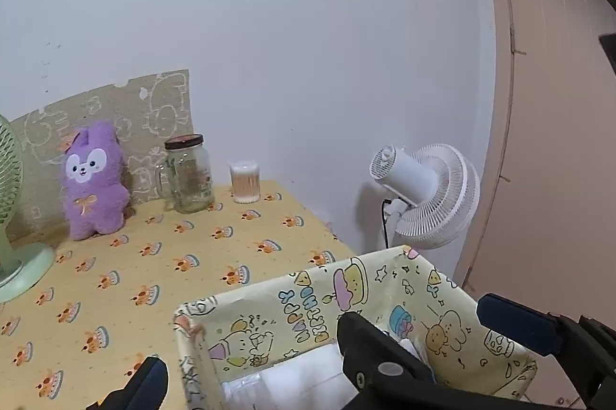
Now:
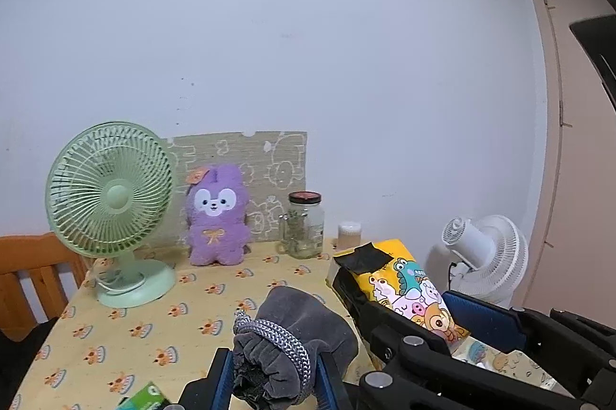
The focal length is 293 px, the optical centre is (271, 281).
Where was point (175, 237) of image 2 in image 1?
[60, 213]
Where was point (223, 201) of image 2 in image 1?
[93, 163]
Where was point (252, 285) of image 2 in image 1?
[123, 254]
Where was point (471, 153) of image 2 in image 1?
[402, 77]
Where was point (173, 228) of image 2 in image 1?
[54, 205]
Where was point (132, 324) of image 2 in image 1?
[4, 321]
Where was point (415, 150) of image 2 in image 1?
[328, 75]
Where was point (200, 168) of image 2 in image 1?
[72, 133]
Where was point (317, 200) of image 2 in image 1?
[197, 141]
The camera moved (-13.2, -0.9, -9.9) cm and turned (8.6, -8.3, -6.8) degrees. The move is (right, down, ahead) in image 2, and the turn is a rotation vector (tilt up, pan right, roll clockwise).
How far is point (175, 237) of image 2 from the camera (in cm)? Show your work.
In image 1: (60, 213)
Lens distortion: too large to triangulate
Estimated depth ≈ 69.8 cm
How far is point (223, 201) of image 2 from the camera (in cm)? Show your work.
In image 1: (93, 163)
Lens distortion: too large to triangulate
Estimated depth ≈ 59.8 cm
